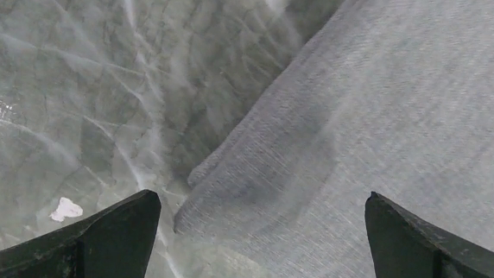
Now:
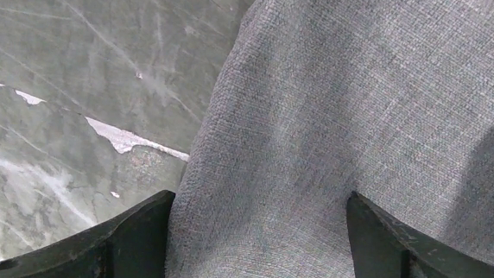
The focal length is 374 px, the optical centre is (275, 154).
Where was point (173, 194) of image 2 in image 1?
on the gripper
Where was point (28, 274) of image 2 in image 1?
on the gripper
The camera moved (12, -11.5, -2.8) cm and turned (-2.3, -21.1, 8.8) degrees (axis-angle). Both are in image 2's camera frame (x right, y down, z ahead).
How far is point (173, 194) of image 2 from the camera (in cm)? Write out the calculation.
In image 1: it moves with the camera, so can't triangulate
Depth by eye ~ 14.1 cm
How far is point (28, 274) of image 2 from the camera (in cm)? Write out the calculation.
In image 1: it moves with the camera, so can't triangulate
Depth by eye ~ 6.6 cm
